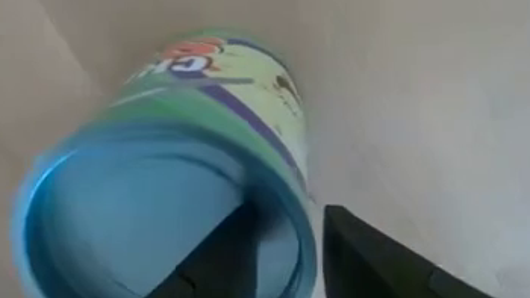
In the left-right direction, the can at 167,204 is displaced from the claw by 29 mm to the left.
